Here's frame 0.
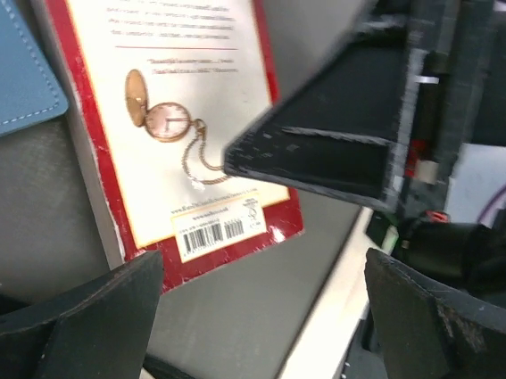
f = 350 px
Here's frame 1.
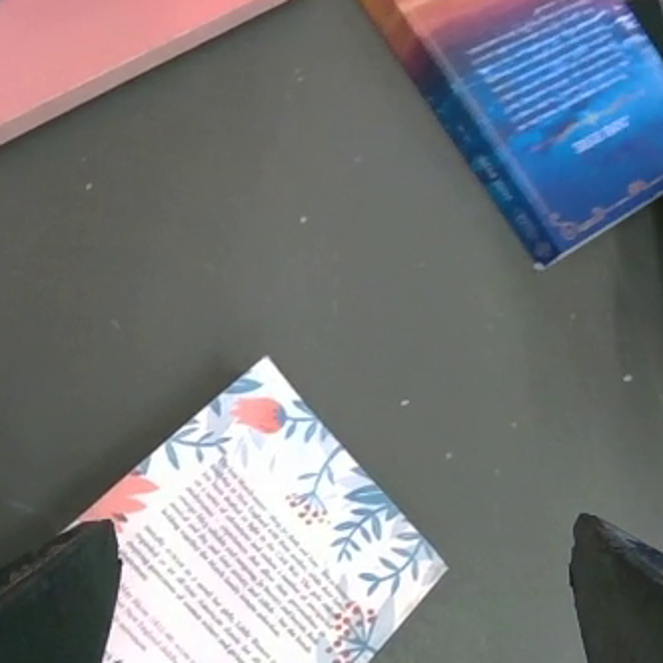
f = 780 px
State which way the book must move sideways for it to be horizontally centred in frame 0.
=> right
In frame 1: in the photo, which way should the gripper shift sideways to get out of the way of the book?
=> left
